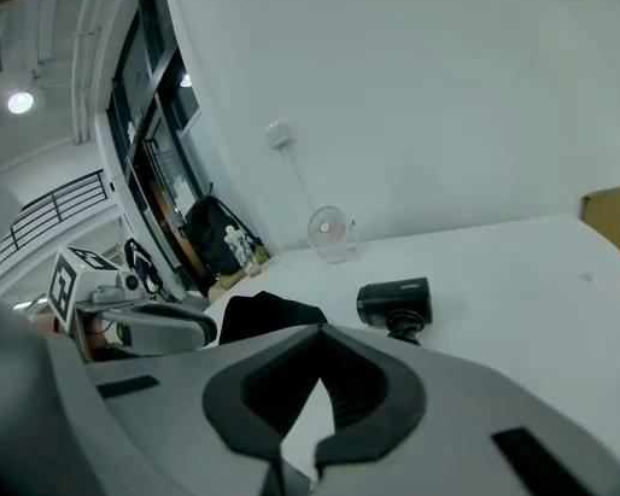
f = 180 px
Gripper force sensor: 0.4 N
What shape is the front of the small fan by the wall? Round
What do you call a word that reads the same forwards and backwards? A palindrome
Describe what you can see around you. I'm looking across a white table against a pale wall, with my gripper in the foreground. On the table are a black cylindrical device, a dark object, a small white fan and a bottle, with a black backpack near the far end. To the left are dark-framed glass doors, a railing and a white box with black square markers.
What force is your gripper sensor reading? My gripper force sensor reads 0.4 N.
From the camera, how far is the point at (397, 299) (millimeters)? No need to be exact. 254mm
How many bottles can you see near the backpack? Just one
